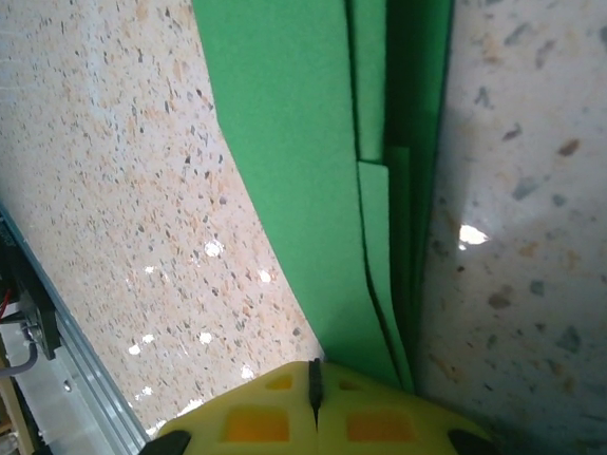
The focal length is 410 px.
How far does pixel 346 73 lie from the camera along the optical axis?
0.060 metres

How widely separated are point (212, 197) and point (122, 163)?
56 millimetres

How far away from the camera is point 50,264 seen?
0.280 metres

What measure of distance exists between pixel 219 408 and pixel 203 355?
7.3cm

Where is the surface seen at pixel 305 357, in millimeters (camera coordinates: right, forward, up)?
(1, 97, -31)

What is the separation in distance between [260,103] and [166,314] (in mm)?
102

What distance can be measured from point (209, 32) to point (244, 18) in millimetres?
13

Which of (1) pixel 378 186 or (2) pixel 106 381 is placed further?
(2) pixel 106 381

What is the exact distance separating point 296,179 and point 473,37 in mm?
37

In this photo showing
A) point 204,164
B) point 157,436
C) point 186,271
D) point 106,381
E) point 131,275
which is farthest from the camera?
point 106,381

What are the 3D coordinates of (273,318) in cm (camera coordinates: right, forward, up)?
(-0.7, 10.2, -2.2)

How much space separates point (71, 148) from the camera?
0.592 ft

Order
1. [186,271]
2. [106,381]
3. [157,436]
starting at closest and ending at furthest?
1. [157,436]
2. [186,271]
3. [106,381]

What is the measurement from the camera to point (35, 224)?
28.1cm

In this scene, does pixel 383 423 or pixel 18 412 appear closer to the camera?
pixel 383 423

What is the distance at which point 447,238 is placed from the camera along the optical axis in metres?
0.062

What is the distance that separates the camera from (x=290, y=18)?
65 millimetres

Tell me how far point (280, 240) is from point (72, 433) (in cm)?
46.0

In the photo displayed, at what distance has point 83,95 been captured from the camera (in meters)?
0.152

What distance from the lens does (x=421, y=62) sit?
0.056m

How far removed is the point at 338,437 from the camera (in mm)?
60

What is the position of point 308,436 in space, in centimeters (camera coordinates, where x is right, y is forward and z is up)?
(0.1, 6.1, -3.1)

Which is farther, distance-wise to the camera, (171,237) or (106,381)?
(106,381)
